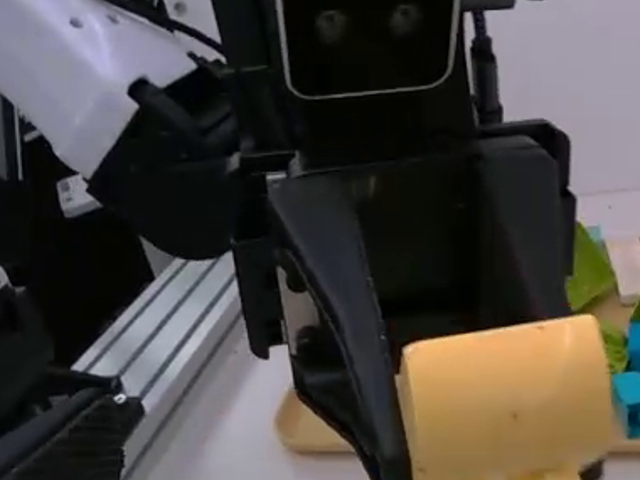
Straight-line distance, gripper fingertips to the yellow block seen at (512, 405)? 0.7in
